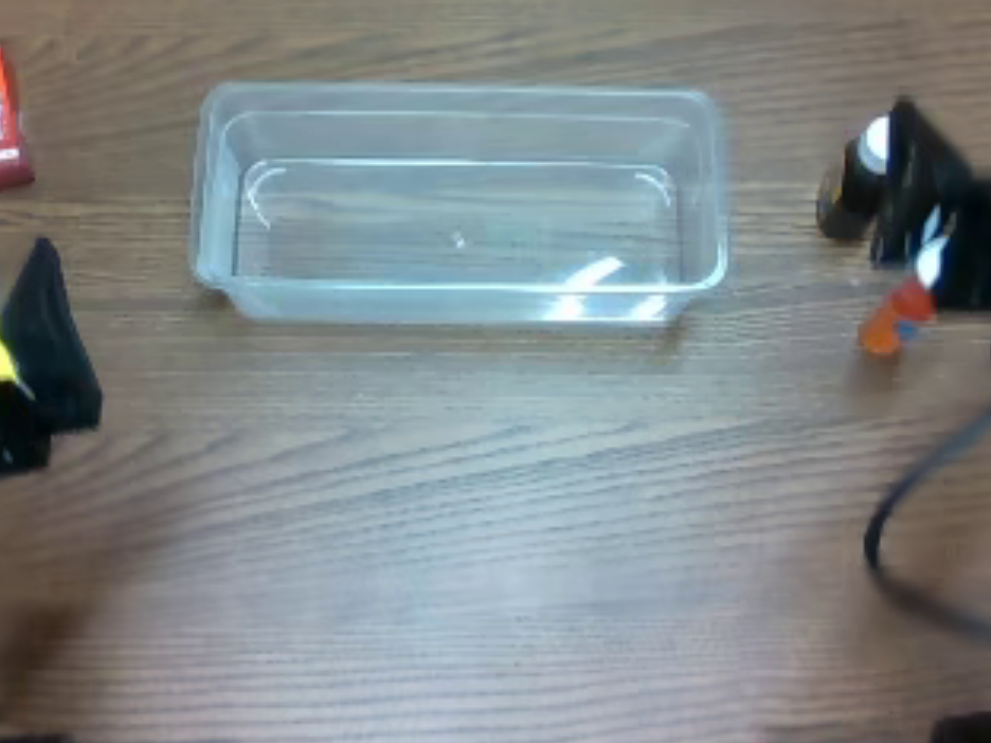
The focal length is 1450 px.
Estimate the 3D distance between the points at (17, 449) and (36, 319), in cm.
6.1
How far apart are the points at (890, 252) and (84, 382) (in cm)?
35.7
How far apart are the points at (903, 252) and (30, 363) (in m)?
0.380
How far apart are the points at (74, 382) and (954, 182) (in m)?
0.377
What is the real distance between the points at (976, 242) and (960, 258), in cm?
1.0
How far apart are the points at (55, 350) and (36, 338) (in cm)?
1.1
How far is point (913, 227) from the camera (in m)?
0.619
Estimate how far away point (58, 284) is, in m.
0.652
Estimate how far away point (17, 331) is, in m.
0.591
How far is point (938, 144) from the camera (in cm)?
61.0
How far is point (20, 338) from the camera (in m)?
0.594
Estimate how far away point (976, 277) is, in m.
0.616
